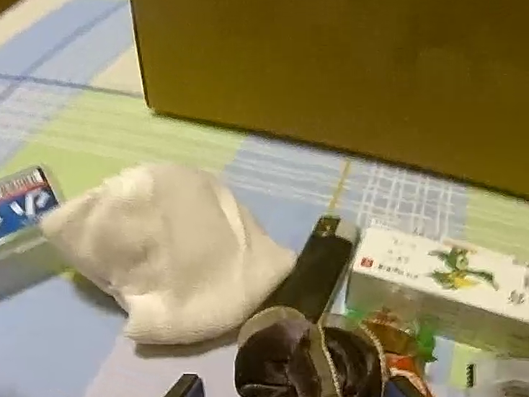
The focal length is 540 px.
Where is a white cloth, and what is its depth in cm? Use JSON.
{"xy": [158, 235], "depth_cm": 22.1}
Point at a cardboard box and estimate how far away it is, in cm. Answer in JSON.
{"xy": [471, 42], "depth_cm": 25.3}
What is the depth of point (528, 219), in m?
0.301
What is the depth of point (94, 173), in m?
0.321
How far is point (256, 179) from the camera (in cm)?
31.9
